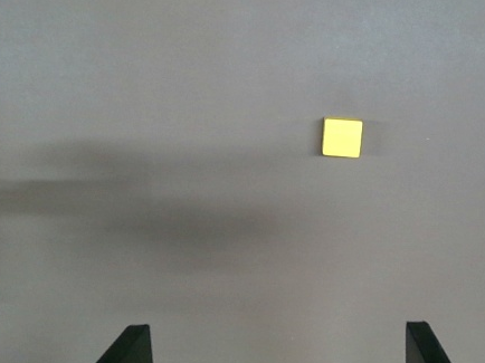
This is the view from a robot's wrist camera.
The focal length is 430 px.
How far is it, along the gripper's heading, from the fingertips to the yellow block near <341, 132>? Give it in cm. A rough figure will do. 42 cm forward.
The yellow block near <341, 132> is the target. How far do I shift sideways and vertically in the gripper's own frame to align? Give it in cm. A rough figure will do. Go 6 cm to the right and 7 cm up.
